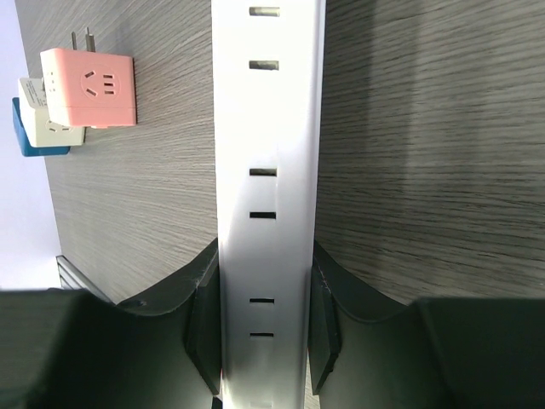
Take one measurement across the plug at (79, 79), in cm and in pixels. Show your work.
Actual size ≈ 7.2 cm
Edges: (45, 82), (133, 75)
Apparent size = √((133 - 45)² + (82 - 75)²) = 88 px
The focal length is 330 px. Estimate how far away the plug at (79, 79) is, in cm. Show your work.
Distance = focal length × actual size / apparent size = 330 × 7.2 / 88 = 27.0 cm
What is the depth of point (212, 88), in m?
0.211
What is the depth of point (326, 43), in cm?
14.5
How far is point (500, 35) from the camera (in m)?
0.100
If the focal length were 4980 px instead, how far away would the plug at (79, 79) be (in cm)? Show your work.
Distance = focal length × actual size / apparent size = 4980 × 7.2 / 88 = 407.5 cm
